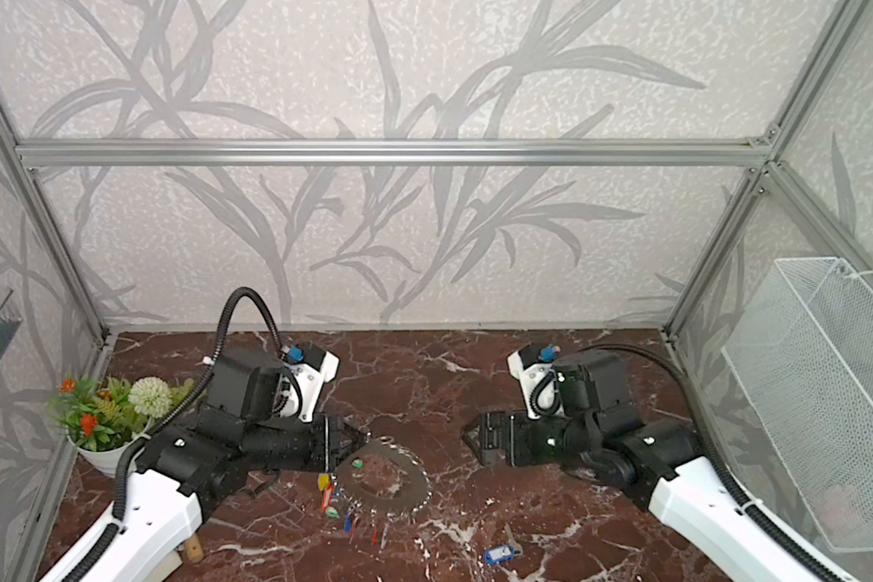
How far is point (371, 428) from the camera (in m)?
1.087
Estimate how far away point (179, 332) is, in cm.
124.0
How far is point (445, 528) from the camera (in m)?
0.963
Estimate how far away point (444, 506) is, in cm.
98.4
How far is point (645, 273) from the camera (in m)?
1.197
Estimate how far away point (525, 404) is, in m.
0.721
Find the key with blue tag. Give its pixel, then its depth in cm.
(505, 552), 92.7 cm
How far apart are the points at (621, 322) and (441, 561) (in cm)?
68.7
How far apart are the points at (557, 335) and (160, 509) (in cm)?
95.3
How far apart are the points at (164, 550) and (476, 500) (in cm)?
59.8
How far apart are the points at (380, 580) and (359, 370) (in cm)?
42.0
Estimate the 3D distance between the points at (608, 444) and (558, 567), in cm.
40.7
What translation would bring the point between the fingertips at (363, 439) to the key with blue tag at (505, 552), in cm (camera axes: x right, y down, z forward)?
21.7, 19.0, 17.2
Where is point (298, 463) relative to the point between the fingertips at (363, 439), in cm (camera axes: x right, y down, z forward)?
-7.2, 1.8, -8.9
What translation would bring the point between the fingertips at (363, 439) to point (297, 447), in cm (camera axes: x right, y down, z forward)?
-7.2, 0.0, -9.9
